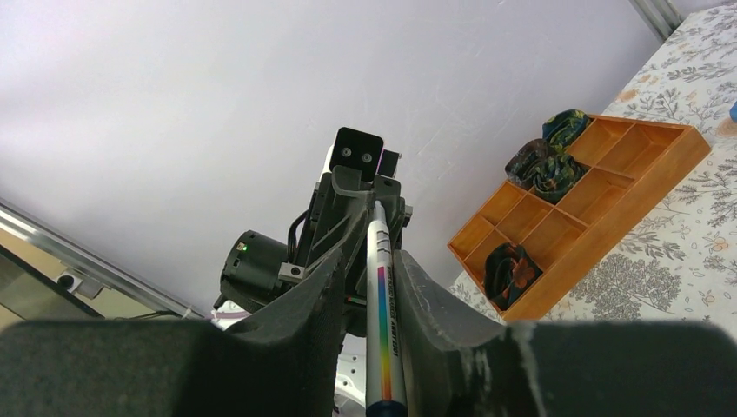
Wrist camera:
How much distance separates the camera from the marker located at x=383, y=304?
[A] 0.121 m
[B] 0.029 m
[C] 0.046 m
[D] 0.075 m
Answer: A
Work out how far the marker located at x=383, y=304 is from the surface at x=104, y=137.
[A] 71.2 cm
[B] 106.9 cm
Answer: A
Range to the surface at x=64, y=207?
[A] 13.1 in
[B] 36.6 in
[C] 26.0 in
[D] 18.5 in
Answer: C
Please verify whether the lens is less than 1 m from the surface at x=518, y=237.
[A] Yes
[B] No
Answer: A
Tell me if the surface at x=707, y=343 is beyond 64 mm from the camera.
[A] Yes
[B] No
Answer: B
